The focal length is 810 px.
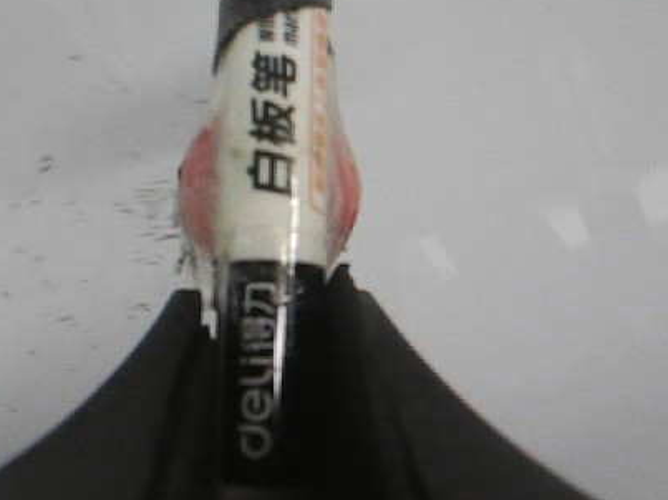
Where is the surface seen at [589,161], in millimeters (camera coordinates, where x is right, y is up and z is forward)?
(92, 33, 302)

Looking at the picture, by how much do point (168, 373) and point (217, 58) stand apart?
0.046m

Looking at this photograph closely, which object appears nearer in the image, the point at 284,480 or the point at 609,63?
the point at 284,480

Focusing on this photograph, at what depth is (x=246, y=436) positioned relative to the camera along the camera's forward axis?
111 millimetres

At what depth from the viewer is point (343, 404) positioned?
105mm

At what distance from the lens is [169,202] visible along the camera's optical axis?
0.943 feet

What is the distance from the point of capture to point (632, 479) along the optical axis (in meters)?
0.398

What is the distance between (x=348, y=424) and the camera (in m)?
0.101

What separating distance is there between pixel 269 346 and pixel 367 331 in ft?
0.045

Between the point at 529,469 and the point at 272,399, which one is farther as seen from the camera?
the point at 272,399

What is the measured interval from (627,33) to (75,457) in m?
0.252

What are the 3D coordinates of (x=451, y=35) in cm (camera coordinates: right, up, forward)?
(3.9, 7.1, 26.7)

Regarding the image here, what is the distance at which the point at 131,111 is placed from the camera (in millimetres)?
264

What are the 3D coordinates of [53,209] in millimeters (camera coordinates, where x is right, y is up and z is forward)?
(-99, 14, 281)

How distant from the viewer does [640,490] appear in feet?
1.321

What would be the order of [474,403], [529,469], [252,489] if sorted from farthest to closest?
1. [474,403]
2. [252,489]
3. [529,469]

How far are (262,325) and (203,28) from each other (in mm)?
165

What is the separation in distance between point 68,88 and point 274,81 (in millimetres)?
167

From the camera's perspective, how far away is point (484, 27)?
10.54 inches

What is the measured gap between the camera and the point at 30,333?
0.309m

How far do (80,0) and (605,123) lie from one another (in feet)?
0.608

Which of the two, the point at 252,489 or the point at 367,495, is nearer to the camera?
the point at 367,495

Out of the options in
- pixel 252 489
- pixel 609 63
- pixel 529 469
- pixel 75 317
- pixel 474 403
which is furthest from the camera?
pixel 474 403
